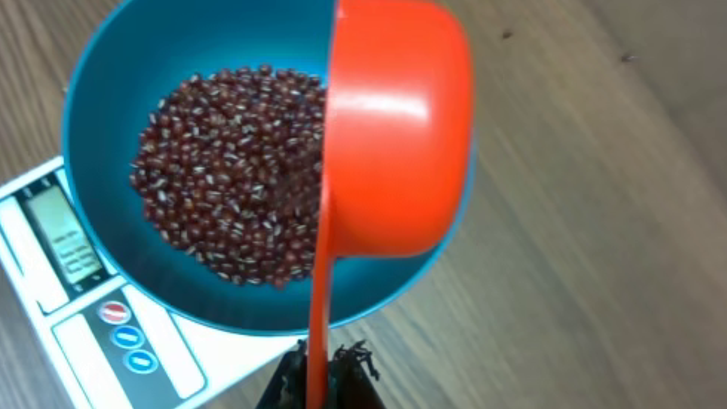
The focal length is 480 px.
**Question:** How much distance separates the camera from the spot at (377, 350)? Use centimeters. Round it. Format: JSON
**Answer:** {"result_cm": 29}

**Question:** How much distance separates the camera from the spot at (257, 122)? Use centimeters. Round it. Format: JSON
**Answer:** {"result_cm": 25}

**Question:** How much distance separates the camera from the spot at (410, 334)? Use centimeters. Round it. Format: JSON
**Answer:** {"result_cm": 29}

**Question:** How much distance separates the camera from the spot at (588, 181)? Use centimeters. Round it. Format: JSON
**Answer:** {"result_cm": 35}

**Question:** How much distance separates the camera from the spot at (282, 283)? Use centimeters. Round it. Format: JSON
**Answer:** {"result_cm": 23}

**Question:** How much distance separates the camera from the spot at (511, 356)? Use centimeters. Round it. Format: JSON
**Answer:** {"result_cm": 30}

